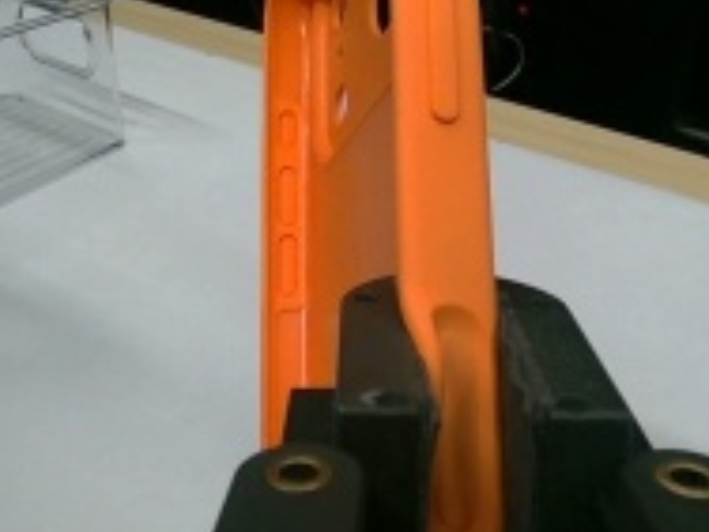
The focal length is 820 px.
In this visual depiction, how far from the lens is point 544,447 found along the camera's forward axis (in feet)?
0.23

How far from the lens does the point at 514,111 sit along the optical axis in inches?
20.30

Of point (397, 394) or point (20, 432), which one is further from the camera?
point (20, 432)

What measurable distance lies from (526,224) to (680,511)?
306 millimetres

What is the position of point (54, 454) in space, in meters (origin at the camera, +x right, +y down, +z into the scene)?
(-0.090, 0.057, 0.247)

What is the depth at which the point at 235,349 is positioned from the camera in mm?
288

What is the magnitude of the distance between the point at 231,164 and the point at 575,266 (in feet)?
0.56

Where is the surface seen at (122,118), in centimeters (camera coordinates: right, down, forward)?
(-12.3, -7.8, 43.9)

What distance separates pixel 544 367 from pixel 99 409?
0.21m

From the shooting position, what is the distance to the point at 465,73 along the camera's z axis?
0.286ft

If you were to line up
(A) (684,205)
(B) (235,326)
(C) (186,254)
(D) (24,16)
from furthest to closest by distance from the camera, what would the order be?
(D) (24,16), (A) (684,205), (C) (186,254), (B) (235,326)

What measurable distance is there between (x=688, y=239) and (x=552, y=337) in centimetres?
29.9

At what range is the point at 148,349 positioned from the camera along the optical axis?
11.29 inches

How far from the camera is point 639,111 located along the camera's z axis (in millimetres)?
1431

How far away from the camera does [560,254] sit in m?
0.34

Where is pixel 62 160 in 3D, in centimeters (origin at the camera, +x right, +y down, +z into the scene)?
(-14.0, -5.1, 39.6)

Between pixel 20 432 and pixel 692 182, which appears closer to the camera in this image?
pixel 20 432

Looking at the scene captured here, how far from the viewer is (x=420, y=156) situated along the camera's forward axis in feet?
0.28

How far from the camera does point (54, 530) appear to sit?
22.5cm

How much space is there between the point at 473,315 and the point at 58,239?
29.3 cm

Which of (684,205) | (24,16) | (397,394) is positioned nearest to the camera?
(397,394)

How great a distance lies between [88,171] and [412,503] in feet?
1.15

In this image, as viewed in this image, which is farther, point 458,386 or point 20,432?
point 20,432
